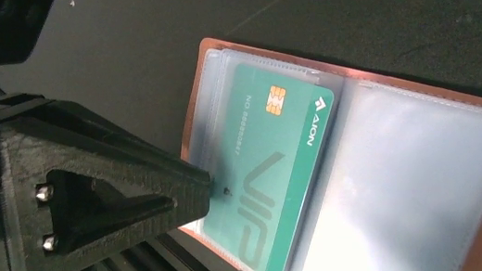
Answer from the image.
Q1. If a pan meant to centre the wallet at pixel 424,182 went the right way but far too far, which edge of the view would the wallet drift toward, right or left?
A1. Left.

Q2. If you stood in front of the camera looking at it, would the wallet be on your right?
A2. No.

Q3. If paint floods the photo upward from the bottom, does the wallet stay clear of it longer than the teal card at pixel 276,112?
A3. No.

